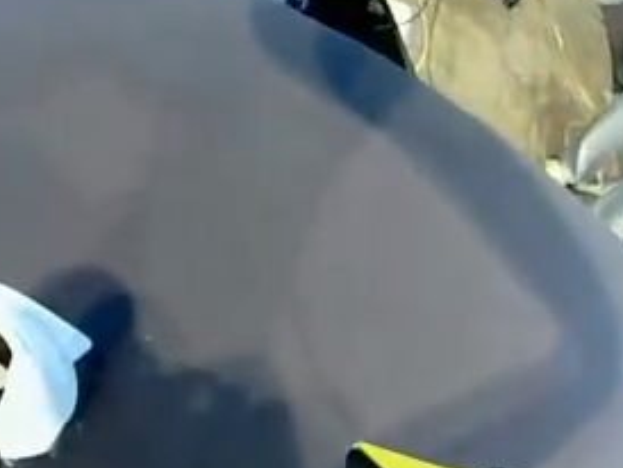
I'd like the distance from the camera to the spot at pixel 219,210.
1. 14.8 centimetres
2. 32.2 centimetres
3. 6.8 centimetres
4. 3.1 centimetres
2.
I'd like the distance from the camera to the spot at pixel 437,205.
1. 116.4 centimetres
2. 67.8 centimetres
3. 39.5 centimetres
3.
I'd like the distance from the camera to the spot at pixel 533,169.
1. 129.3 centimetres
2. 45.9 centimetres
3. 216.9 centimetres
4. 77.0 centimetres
2.
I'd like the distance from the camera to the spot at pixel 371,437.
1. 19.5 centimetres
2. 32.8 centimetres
2.
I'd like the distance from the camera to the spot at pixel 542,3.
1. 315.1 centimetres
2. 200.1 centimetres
2.
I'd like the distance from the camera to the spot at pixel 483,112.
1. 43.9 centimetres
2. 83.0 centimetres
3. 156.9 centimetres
3.
